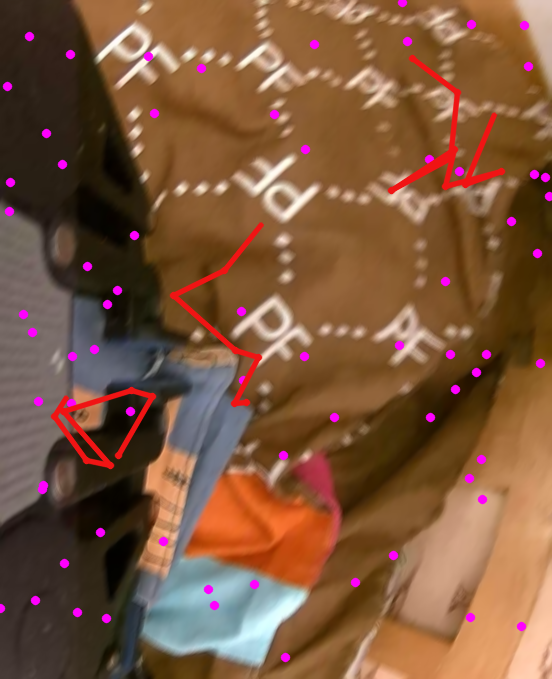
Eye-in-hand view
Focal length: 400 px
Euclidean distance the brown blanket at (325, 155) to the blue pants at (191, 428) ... 13.9 cm
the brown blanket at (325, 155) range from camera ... 17.6 cm
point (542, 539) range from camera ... 24.2 cm
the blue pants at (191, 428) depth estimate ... 14.7 cm
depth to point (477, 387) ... 26.4 cm
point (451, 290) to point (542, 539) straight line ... 23.4 cm
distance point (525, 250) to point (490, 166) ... 7.7 cm
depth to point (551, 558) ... 22.9 cm
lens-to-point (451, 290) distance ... 19.3 cm
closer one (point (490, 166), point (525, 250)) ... point (490, 166)
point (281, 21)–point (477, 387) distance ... 27.8 cm
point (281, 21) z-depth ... 17.6 cm
